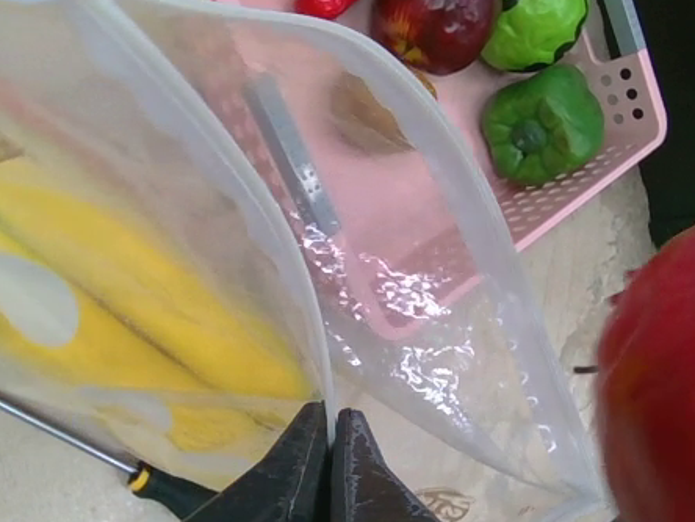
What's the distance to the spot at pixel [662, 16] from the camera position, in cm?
52.4 centimeters
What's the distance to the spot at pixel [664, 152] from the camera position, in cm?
57.0 centimeters
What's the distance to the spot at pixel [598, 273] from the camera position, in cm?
56.7 centimeters
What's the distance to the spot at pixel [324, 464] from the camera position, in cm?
10.9 centimeters
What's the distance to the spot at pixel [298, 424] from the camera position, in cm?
12.6 centimeters
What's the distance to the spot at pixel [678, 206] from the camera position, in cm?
57.5 centimeters
